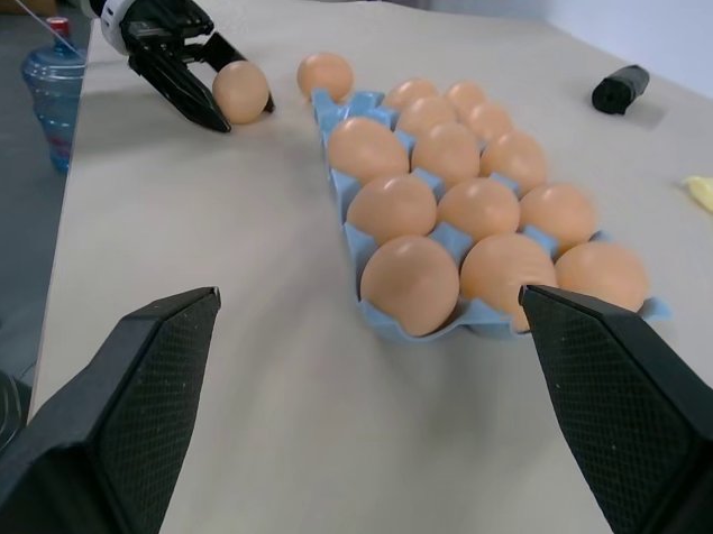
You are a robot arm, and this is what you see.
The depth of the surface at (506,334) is 21.2cm.
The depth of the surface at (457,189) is 22.4cm.
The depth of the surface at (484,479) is 15.1cm.
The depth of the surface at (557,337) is 8.9cm.
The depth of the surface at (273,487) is 14.3cm.
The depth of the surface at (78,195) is 24.2cm.
